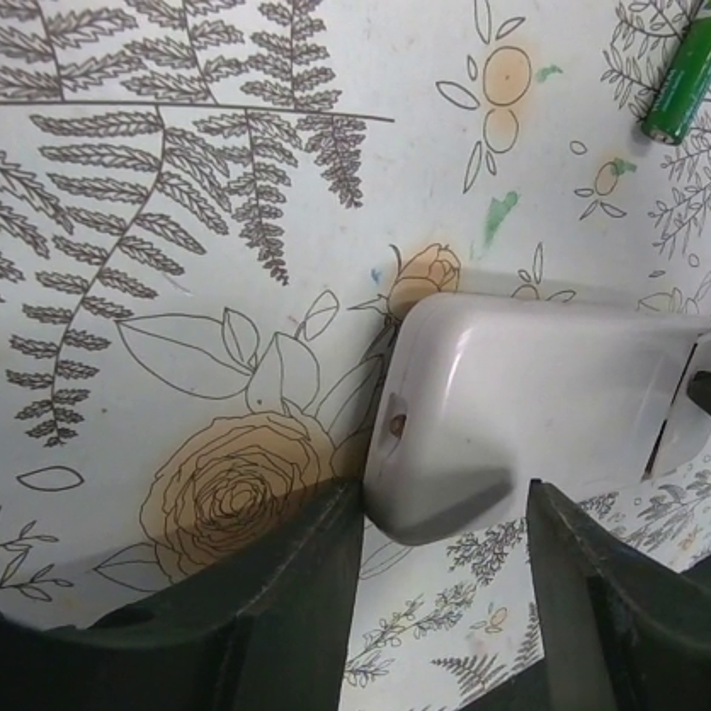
Input: What's the horizontal offset of the battery at 684,92 from the tool tip in this view? Measure in millimetres.
Output: 56 to the right
Input: Camera distance of the battery at 684,92? Measure in millimetres.
Output: 155
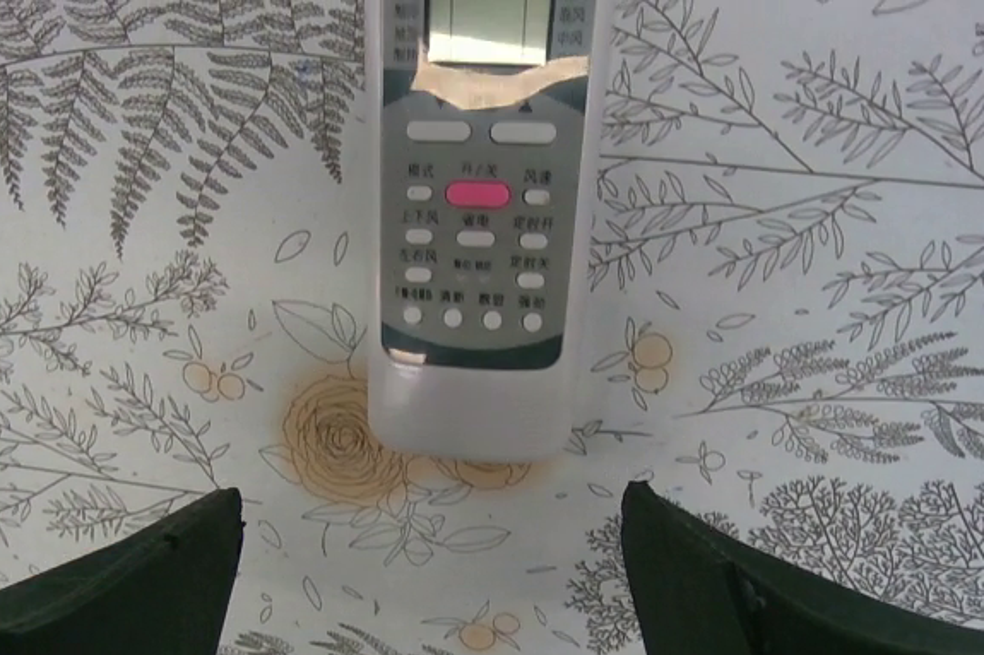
Input: What's the horizontal offset of the white remote control at 483,89 from the tool tip in this view? Measure in millimetres.
Output: 11 to the right
Input: Camera distance of the white remote control at 483,89? Measure in millimetres.
Output: 146
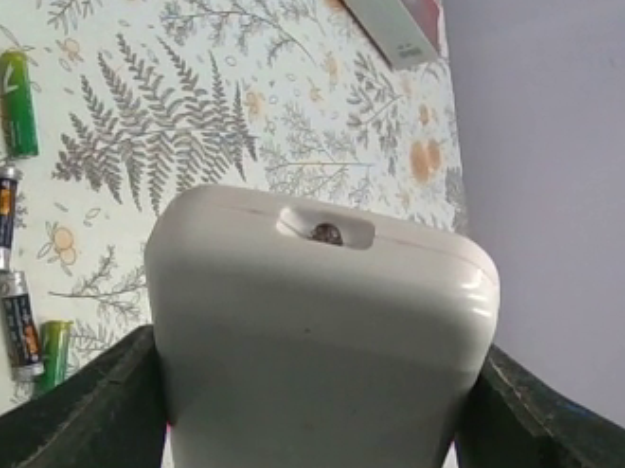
Input: What's the horizontal offset of the battery at 12,283 from the tool tip in this view? Measure in millimetres.
Output: 120 to the left
Input: Camera distance of the battery at 12,283? Measure in millimetres.
Output: 291
